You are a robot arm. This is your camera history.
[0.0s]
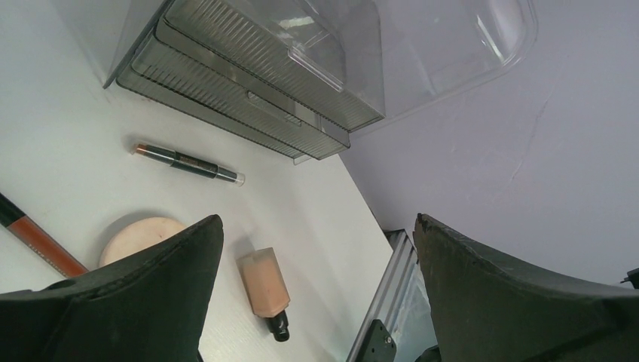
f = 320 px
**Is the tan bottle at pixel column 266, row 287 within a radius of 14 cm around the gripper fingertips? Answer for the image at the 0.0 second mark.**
no

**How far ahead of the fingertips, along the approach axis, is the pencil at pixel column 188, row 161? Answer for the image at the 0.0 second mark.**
~14.5 cm

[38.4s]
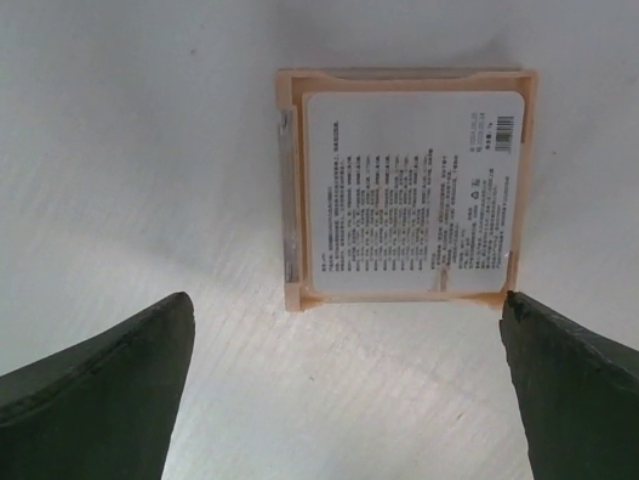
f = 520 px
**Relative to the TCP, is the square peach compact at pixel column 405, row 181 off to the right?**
yes

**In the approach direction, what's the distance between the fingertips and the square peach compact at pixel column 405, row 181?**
~3.3 cm

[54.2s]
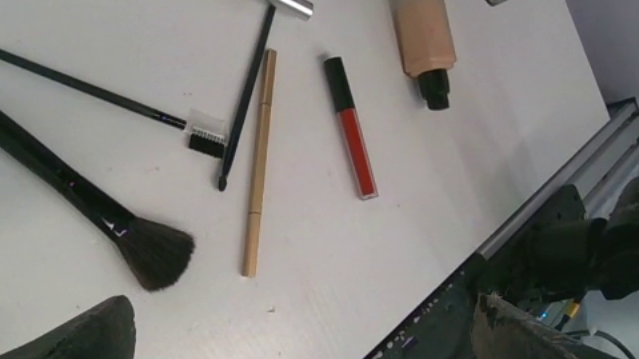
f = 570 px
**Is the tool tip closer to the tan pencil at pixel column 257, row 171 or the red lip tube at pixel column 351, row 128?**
the tan pencil

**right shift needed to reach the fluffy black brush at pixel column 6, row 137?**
no

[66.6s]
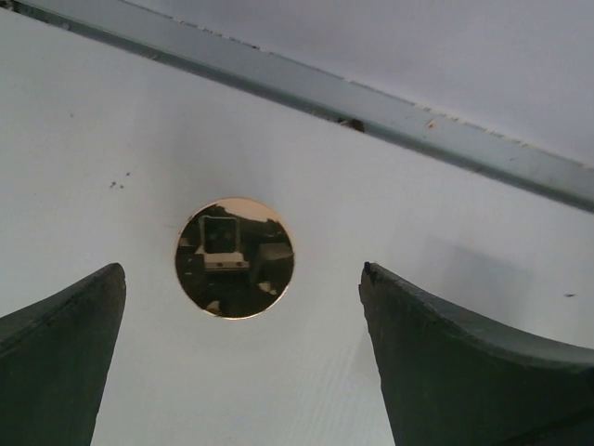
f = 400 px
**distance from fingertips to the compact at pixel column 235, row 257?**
~2.7 cm

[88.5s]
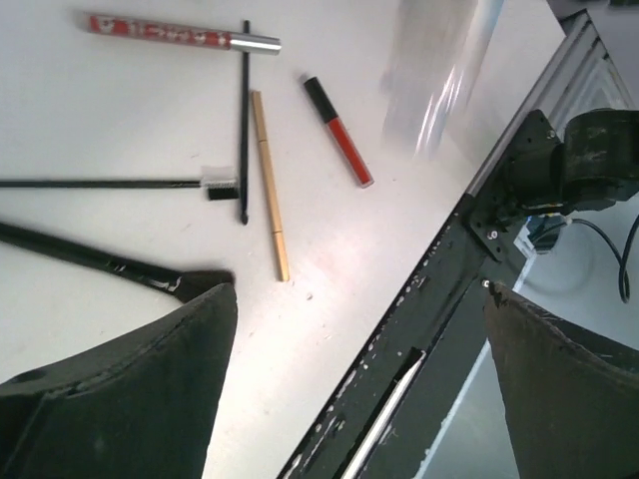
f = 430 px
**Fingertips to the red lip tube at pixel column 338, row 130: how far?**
~25.3 cm

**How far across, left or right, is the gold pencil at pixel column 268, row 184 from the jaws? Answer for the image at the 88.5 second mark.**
left 7.5 cm

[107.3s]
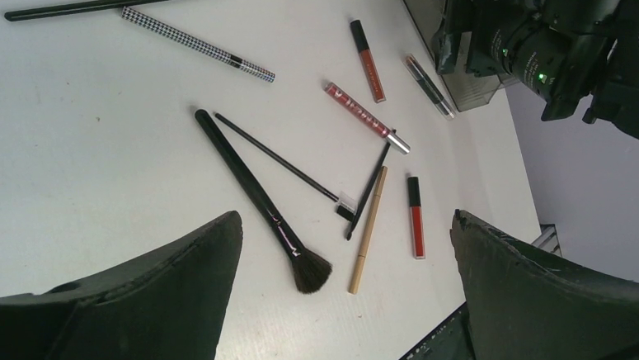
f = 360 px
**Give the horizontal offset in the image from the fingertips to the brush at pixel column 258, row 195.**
left 7.8 cm

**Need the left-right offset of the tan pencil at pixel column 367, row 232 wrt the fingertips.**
right 2.3 cm

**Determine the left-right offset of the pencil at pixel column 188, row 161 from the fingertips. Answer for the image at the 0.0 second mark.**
left 13.3 cm

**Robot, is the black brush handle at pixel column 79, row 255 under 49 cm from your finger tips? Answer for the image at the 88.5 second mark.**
yes

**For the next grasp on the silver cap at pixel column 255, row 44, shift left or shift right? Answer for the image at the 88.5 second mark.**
left

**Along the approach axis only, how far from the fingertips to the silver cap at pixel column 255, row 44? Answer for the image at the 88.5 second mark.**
~24.9 cm

